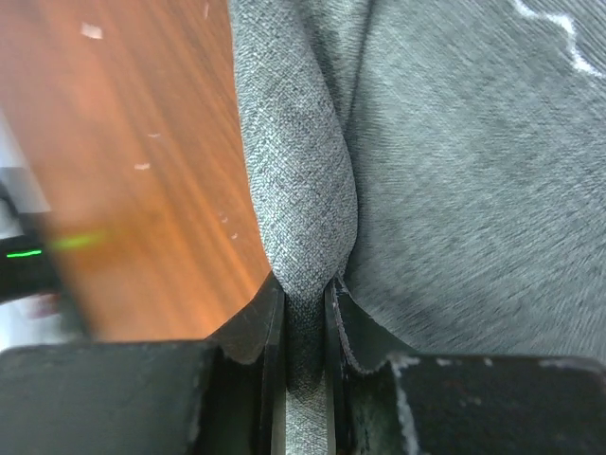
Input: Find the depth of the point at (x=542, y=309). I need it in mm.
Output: 110 millimetres
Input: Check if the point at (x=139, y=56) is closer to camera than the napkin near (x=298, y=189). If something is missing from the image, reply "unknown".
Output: No
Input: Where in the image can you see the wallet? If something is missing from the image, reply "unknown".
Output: unknown
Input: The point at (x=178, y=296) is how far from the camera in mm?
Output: 246 millimetres
